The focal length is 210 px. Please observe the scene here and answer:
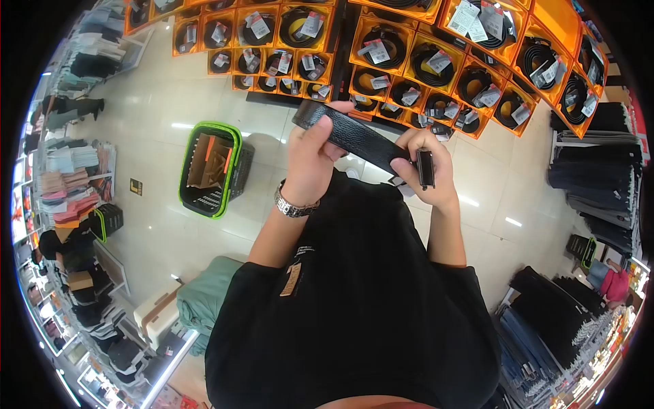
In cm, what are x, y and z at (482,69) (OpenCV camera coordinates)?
(42.5, -41.2, 38.4)

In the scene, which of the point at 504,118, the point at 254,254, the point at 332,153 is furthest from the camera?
the point at 504,118

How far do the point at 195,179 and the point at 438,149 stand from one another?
1.182 meters

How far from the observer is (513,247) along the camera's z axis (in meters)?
1.461

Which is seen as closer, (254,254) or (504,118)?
(254,254)

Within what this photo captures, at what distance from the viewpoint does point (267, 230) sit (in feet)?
1.062

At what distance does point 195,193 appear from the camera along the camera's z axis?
1.139 metres

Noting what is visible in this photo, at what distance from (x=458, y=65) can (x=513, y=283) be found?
2.286 m

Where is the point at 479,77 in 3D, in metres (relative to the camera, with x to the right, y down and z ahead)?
(0.429, -0.402, 0.415)

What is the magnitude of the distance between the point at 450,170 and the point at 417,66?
41.3 centimetres

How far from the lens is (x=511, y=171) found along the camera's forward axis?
126.3 centimetres

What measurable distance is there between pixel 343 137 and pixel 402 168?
78 millimetres

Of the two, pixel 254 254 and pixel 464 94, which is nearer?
pixel 254 254

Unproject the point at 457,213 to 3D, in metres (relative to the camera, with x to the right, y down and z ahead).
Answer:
(0.191, 0.001, 0.289)

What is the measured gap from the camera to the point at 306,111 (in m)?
0.223

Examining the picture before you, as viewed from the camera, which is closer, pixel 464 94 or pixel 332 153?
pixel 332 153

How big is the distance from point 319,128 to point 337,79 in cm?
97.7

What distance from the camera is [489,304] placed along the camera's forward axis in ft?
5.547

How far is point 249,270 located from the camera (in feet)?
1.112

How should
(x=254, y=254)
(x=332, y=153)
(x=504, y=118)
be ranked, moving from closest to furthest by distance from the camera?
1. (x=332, y=153)
2. (x=254, y=254)
3. (x=504, y=118)

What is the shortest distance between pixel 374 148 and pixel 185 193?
1266mm

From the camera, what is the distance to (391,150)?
0.768 ft

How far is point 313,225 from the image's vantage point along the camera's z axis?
0.363 m
